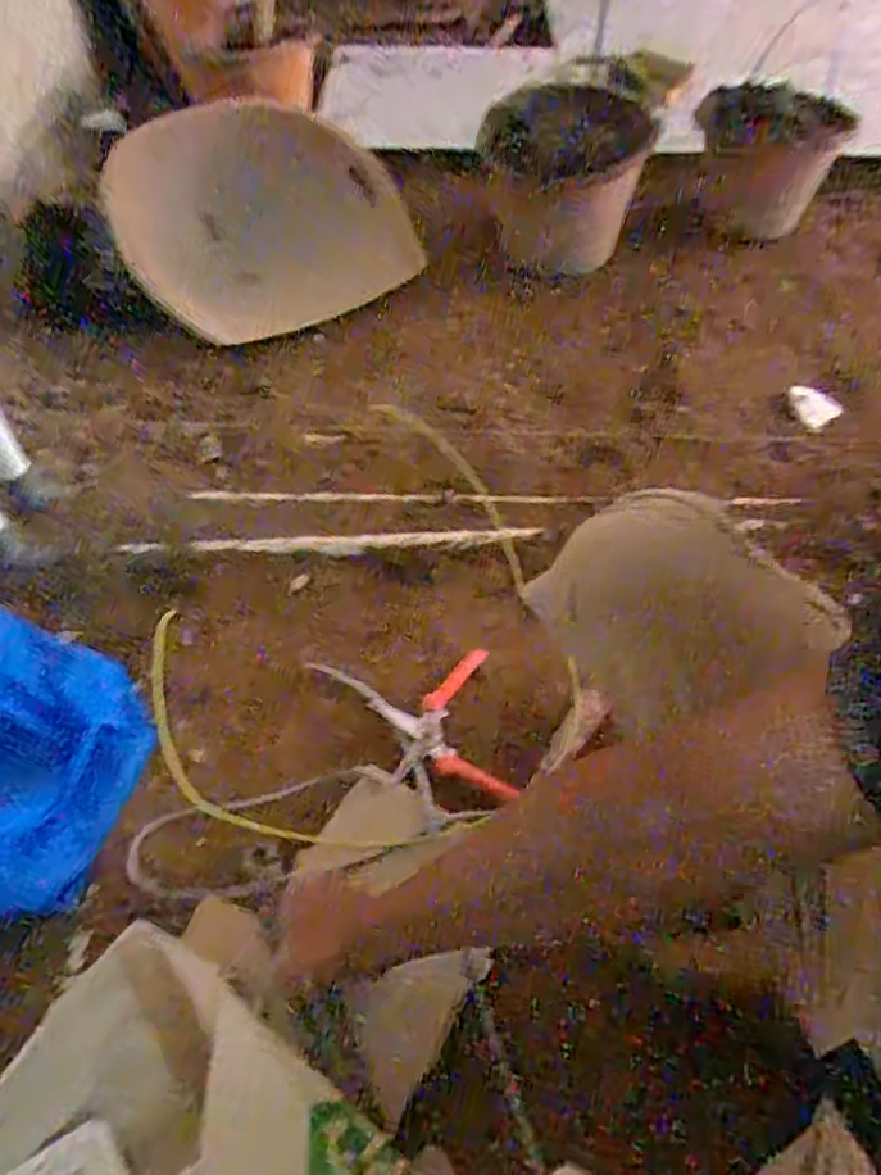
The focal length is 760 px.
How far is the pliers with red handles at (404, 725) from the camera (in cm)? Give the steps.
Edge pixels: (308, 663), (519, 794)
True size ≈ 24.0 cm
Size in the image = √((519 - 308)² + (794 - 663)²) = 248 px
Distance from the camera = focal length × true size / size in the image = 760 × 24.0 / 248 = 73.5 cm
